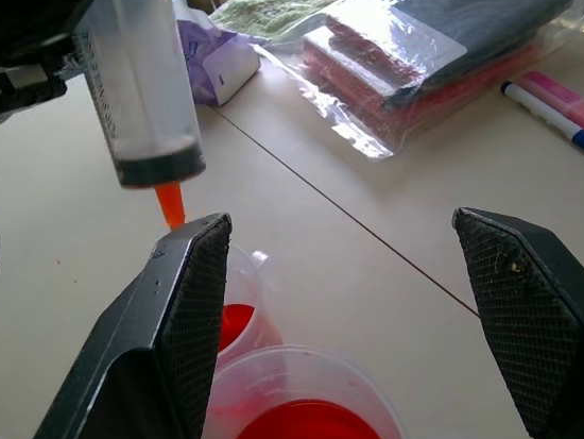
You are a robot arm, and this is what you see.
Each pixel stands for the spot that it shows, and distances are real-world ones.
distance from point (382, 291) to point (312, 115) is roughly 22.9 centimetres
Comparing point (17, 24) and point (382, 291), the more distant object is point (382, 291).
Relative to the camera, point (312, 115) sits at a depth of 45.7 centimetres.
